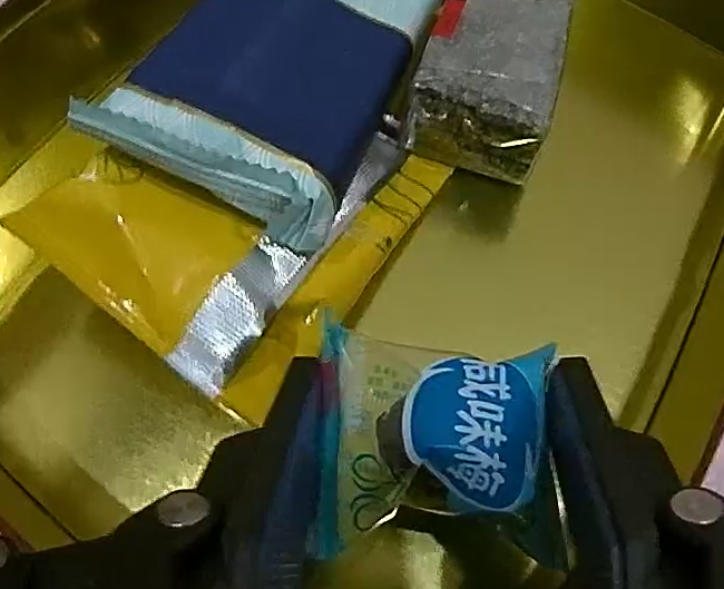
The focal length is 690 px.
The distance between the camera and the blue candy at (461, 429) comes out to 10.2 centimetres.
In this image, the depth of the spot at (488, 545) is roughly 14.0 centimetres.
Of the blue packet at (272, 67) and the spot at (437, 487), nearest the camera position is the spot at (437, 487).
When the spot at (557, 192) and the yellow foil-edged packet at (160, 267) are compared by distance to the camera, the closer is the yellow foil-edged packet at (160, 267).
The depth of the spot at (596, 453) is 8.5 centimetres.
The spot at (558, 19) appears at a camera distance of 17.4 centimetres.
From the viewpoint of this photo, the spot at (124, 156) is 14.1 centimetres away.
